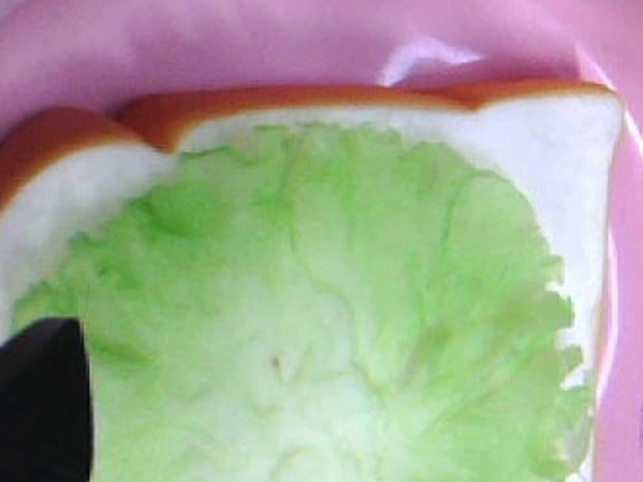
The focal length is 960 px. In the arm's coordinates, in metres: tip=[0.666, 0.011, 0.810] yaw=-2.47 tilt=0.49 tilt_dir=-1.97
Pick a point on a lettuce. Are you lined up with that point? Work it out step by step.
Lettuce: at (324, 317)
Going straight down, the gripper lands at: (237, 276)
Error right in the image ≈ 0.015 m
Error up in the image ≈ -0.010 m
Image right, in the arm's axes = (cos(yaw), sin(yaw)) = (cos(-2.47), sin(-2.47)) = (-0.783, -0.622)
Image up, in the arm's axes = (-sin(yaw), cos(yaw)) = (0.622, -0.783)
Move = error right · image right + error up · image up = 0.015 · (-0.783, -0.622) + (-0.010) · (0.622, -0.783) = (-0.018, -0.001) m
New position = tip + move = (0.666, 0.011) + (-0.018, -0.001) = (0.648, 0.010) m
Distance to move = √((-0.018)² + (-0.001)²) = 0.018 m
Lined up (within 0.02 m)? 0.018 < 0.02, so yes
